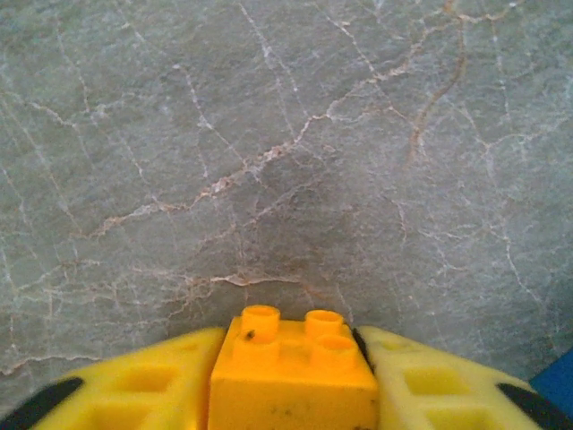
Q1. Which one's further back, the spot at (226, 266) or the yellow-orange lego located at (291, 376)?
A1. the spot at (226, 266)

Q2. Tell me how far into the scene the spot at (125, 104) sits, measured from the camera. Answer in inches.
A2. 3.6 inches

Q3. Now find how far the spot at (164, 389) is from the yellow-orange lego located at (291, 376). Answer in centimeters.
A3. 2.5 centimeters

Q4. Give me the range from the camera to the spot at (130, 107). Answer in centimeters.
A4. 9.3 centimeters

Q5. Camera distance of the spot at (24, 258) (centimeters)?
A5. 9.5 centimeters

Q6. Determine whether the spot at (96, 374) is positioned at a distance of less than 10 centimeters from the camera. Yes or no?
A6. yes

